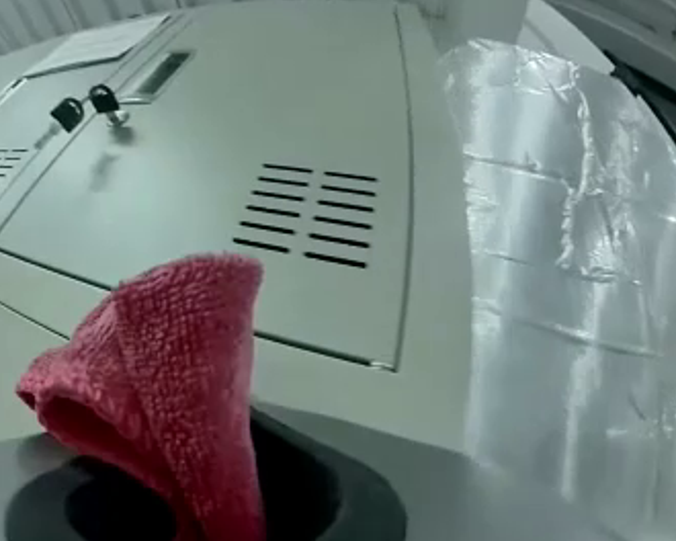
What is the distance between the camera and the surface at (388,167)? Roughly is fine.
179 mm

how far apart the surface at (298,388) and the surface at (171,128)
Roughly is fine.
193 mm

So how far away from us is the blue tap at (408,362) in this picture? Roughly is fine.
I'd need a view that shows the blue tap, and this one doesn't.

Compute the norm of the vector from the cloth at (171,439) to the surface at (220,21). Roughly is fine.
434 mm

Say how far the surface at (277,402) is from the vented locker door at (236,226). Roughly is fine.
86 mm

